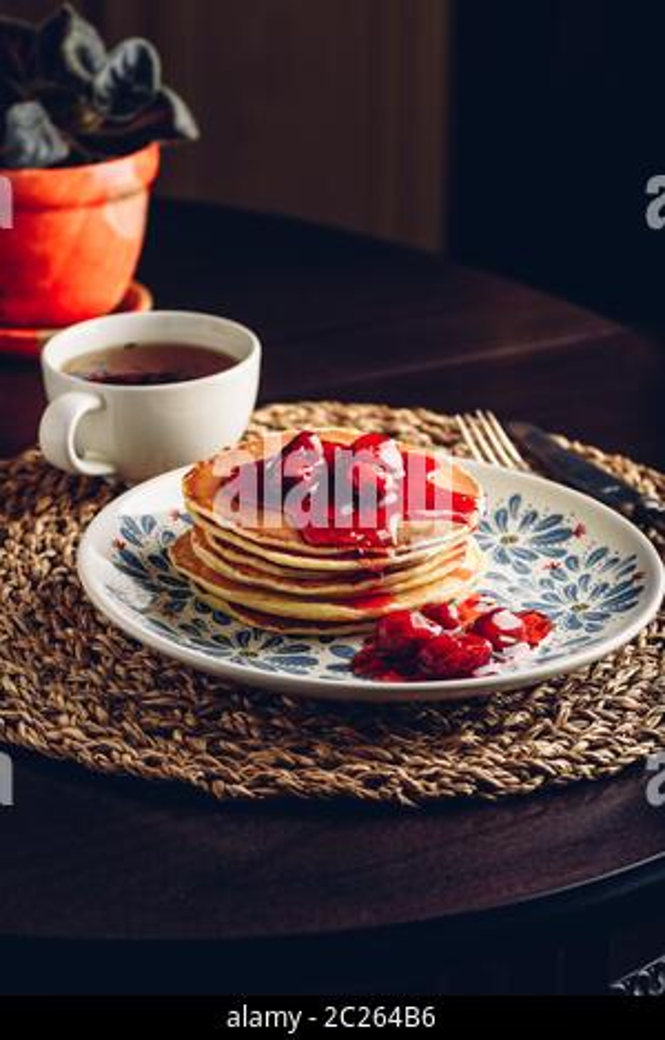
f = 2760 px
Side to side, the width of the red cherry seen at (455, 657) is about 0.02 metres.
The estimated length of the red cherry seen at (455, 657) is 0.03 metres.
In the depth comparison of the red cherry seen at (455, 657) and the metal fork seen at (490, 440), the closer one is the red cherry.
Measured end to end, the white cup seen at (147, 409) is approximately 0.11 metres.
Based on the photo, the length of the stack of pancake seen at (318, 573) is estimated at 0.13 metres.
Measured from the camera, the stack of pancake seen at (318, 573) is 1.13 metres away.
